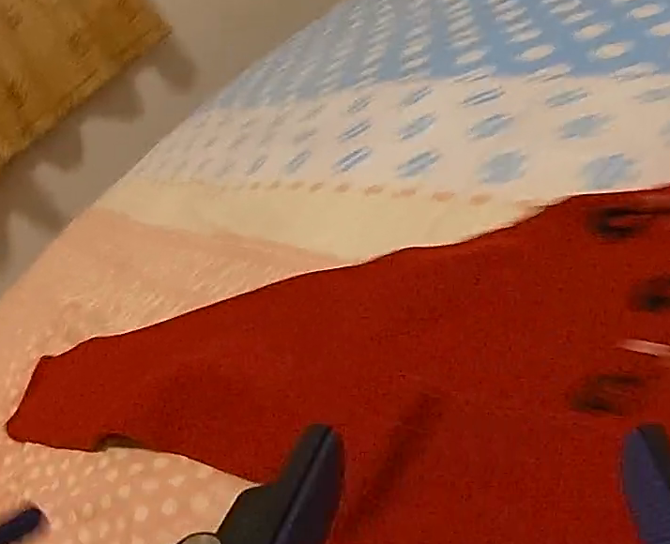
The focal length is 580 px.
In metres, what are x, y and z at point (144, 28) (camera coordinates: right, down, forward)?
(-0.641, -0.755, 1.668)

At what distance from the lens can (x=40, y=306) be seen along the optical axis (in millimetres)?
706

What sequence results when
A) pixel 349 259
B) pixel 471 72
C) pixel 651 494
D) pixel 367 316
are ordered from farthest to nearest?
pixel 471 72 > pixel 349 259 > pixel 367 316 > pixel 651 494

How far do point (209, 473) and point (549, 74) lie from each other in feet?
1.325

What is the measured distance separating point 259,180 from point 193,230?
3.37 inches

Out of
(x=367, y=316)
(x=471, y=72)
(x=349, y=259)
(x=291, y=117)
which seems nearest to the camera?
(x=367, y=316)

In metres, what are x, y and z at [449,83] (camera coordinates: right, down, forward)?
(0.104, -0.182, 0.529)

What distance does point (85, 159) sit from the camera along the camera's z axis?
1716 mm

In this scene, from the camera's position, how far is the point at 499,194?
1.176ft

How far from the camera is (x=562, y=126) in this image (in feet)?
1.249

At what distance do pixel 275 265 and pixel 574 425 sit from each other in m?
0.277

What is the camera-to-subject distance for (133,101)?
5.778 ft

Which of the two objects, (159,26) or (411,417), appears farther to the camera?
(159,26)

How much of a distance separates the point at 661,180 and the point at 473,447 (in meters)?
0.191

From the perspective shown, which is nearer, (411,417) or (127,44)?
(411,417)

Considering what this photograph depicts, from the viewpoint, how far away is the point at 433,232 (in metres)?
0.367

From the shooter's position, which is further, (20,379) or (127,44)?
(127,44)

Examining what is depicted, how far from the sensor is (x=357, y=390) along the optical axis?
0.292 meters

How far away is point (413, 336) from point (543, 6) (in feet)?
1.596

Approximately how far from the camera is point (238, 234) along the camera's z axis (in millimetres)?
518

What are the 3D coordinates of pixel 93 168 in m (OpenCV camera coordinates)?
(-0.793, -0.326, 1.738)

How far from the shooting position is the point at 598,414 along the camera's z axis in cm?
20.7

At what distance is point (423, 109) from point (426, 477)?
36.5 centimetres
